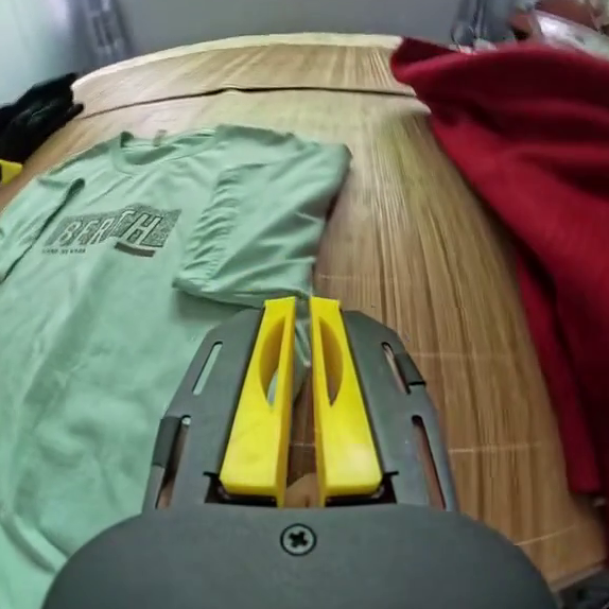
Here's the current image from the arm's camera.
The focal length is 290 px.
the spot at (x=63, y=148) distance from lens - 58.6cm
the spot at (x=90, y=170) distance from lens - 48.2cm
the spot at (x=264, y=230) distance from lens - 33.6cm
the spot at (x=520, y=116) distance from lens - 27.0cm
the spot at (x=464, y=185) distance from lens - 41.1cm
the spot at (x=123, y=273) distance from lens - 31.7cm
